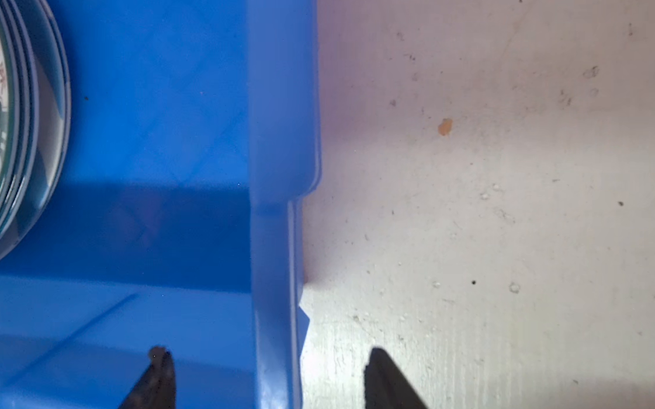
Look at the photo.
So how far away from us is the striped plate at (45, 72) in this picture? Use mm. 185 mm
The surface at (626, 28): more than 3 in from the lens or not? yes
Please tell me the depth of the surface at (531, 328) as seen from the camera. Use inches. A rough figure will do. 8 in
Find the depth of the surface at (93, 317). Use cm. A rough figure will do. 19 cm
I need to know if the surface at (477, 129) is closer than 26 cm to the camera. yes
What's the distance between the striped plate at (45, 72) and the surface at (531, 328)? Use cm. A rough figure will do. 27 cm
